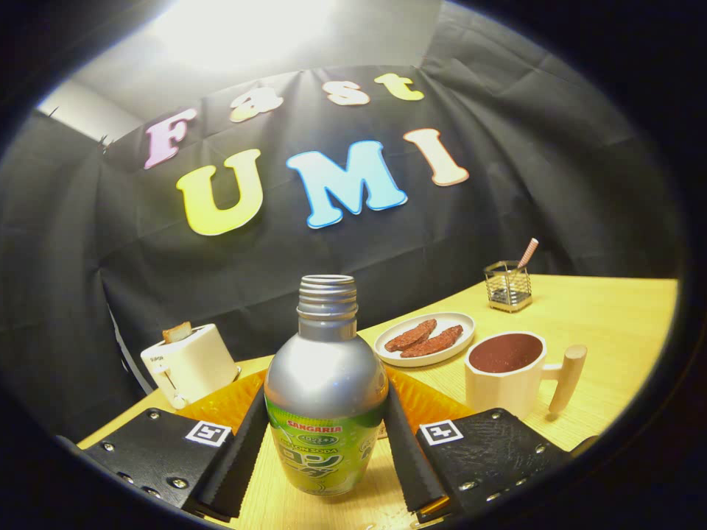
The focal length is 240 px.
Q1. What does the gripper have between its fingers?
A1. a silver and green bottle

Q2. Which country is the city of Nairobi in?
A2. Nairobi is in Kenya.

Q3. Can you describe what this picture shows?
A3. A gripper is at work over a light wooden table with a bottle, a toaster, a plate of food, a mug and a wire holder, in front of a black backdrop with colorful letters spelling "Fast UMI".

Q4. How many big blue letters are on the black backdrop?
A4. There is one blue letter.

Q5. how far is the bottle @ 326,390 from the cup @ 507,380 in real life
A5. about 0.157 m

